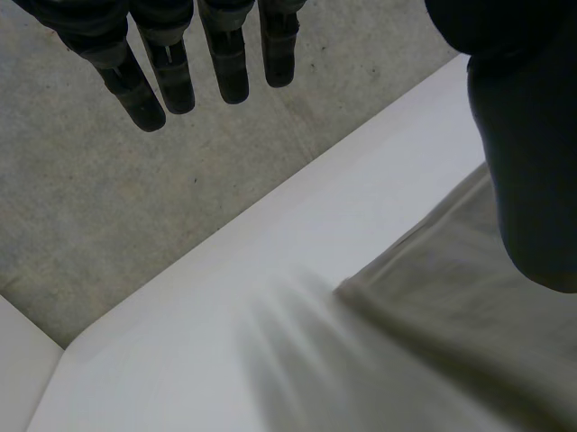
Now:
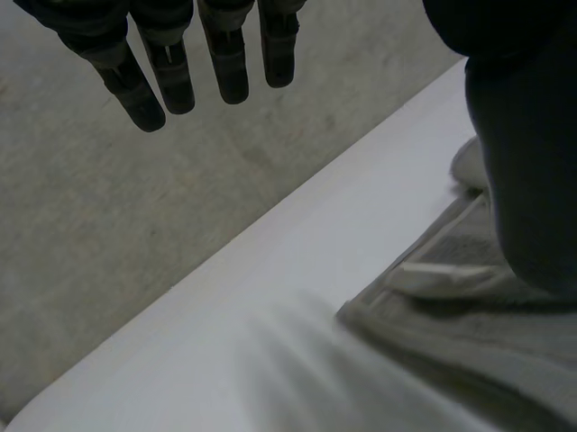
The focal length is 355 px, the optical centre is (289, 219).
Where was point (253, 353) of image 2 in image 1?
[305, 287]
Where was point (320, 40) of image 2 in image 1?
out of view
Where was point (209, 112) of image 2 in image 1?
[253, 59]
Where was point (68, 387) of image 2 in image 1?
[119, 319]
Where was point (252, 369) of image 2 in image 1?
[305, 300]
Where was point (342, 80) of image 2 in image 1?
[390, 29]
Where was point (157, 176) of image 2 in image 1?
[200, 124]
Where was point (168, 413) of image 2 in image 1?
[222, 338]
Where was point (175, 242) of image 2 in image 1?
[216, 190]
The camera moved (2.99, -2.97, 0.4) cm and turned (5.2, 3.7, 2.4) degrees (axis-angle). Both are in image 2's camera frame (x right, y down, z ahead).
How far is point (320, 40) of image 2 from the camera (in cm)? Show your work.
Match in image 1: out of view, so can't triangulate
Depth ≈ 72.9 cm
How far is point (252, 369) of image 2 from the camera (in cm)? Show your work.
Match in image 1: (305, 300)
Lens distortion: small
Corrected for the turn = (305, 300) rotated by (-5.2, -3.7, -2.4) degrees = (286, 334)
Shift in y = 334 − 369 = -35 px
Pixels from centre = 334 − 219 = 115 px
Depth = (focal length × move down − pixels from centre × move ahead) ÷ shift = (355 × (-2.97) − 115 × 0.4) ÷ (-35) = (-1054.35 − 46) ÷ (-35) = -1100.35 ÷ (-35) = 31.4 cm
